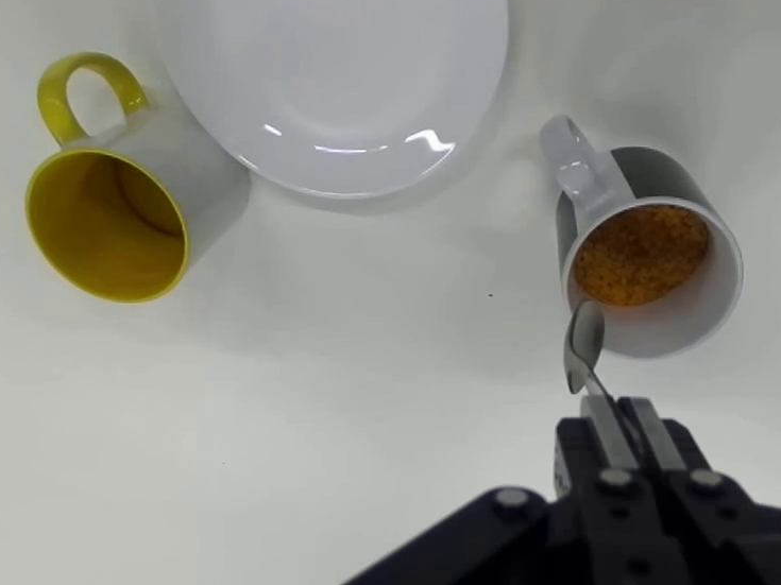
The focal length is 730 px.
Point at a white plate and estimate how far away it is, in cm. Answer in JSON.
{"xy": [337, 69], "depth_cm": 40.8}
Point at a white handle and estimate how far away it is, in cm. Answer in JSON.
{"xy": [587, 173], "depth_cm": 35.3}
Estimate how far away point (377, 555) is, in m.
0.611
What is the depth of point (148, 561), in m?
0.628
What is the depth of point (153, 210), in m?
0.452
